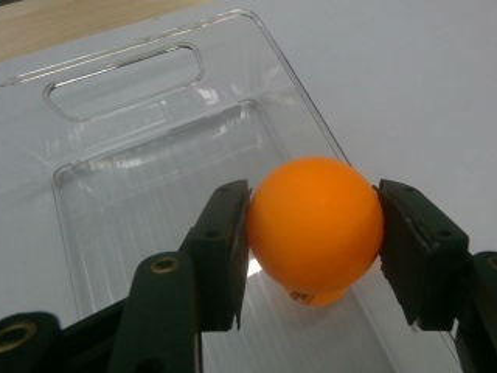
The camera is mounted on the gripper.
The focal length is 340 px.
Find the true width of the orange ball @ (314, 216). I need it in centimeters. Somewhere near 3.6 cm.
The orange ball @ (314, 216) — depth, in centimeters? About 8.4 cm.
